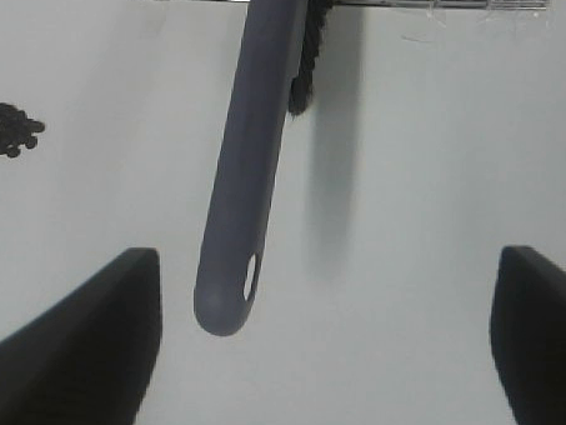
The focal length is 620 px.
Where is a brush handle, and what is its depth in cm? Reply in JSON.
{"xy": [278, 8], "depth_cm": 33.0}
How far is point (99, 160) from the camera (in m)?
0.455
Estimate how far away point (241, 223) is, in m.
0.299
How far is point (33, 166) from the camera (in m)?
0.459
